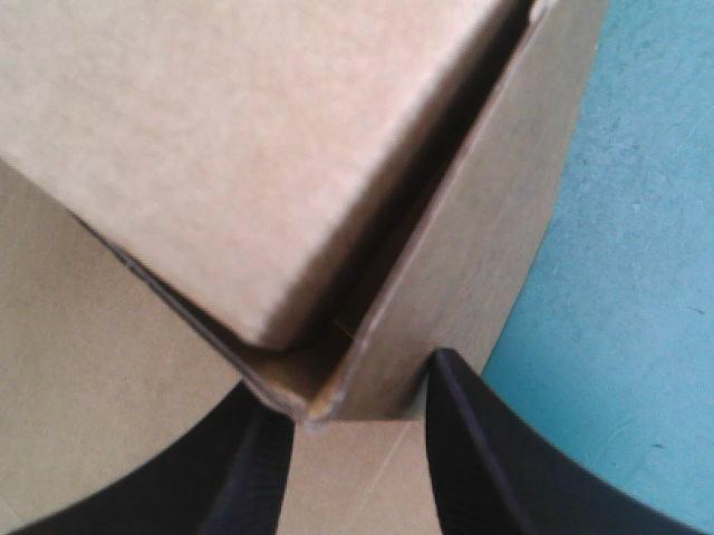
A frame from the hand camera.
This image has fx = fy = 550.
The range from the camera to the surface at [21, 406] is 31 centimetres.
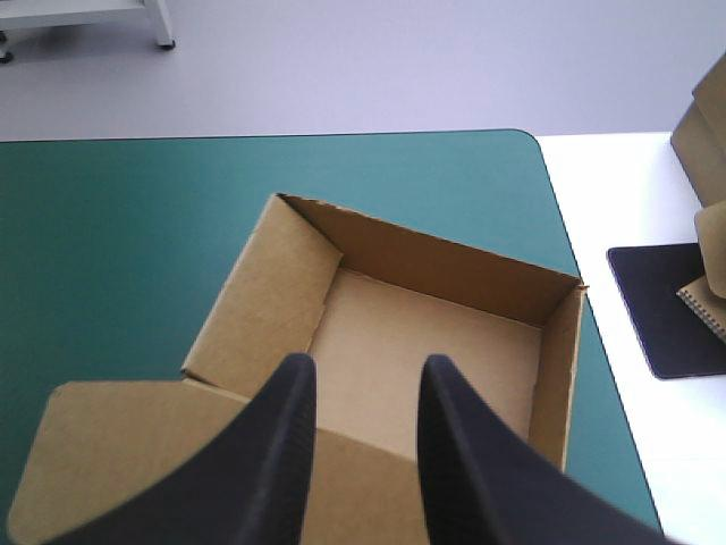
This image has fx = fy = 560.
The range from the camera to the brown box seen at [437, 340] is 55 centimetres.
